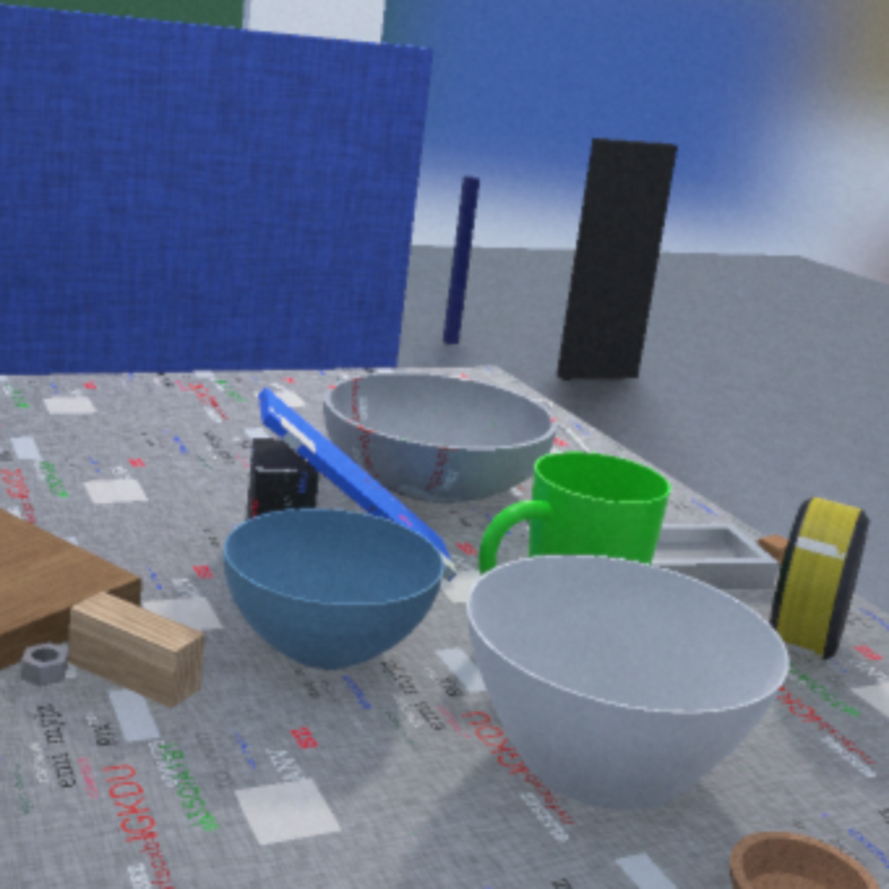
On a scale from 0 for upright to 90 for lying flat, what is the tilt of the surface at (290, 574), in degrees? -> approximately 37°
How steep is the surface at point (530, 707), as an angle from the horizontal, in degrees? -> approximately 69°
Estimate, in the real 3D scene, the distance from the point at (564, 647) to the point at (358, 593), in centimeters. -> approximately 11.9 cm
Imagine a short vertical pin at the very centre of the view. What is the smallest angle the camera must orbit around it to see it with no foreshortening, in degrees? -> approximately 19°
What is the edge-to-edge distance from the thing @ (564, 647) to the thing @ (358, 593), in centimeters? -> approximately 2.8 cm
